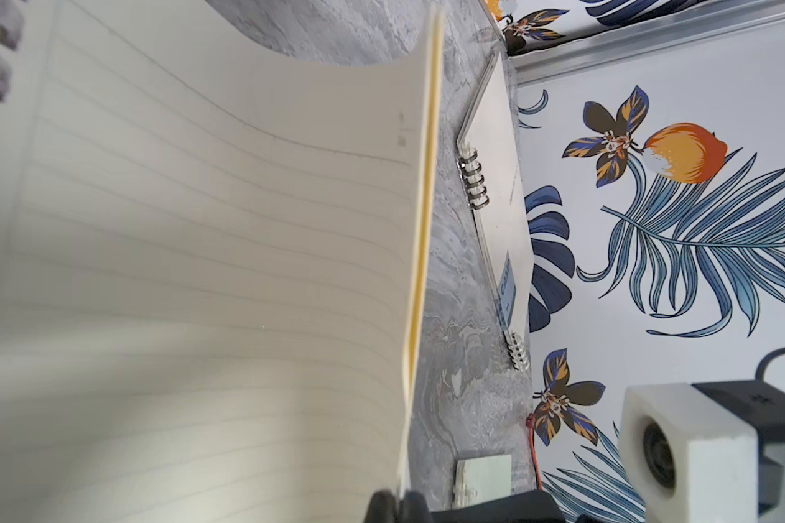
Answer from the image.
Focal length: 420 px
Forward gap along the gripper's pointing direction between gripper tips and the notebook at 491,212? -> 30.2 cm
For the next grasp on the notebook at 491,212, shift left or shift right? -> right
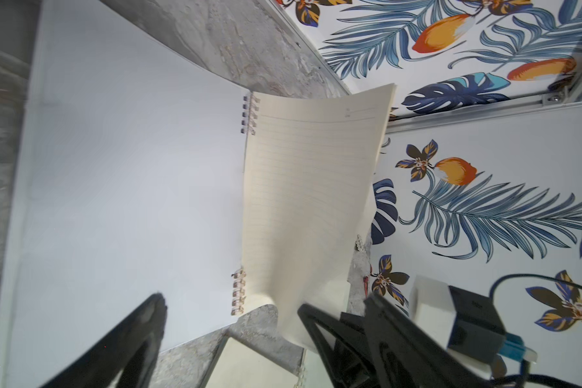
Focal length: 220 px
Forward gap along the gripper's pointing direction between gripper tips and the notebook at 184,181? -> 13.0 cm
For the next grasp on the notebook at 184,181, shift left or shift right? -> left
